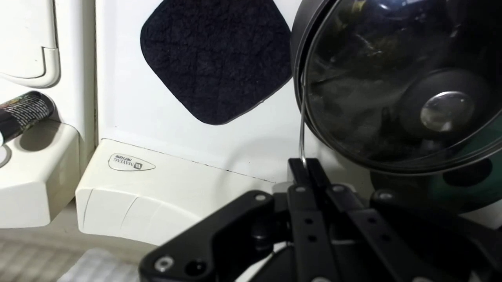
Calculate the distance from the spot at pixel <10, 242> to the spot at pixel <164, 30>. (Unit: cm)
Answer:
~63.7 cm
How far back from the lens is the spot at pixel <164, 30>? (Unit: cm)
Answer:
~32.8 cm
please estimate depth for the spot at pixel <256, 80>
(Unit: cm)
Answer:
~35.8 cm
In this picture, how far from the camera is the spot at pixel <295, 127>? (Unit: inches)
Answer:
~15.9 in
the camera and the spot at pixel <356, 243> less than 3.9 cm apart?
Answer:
nope
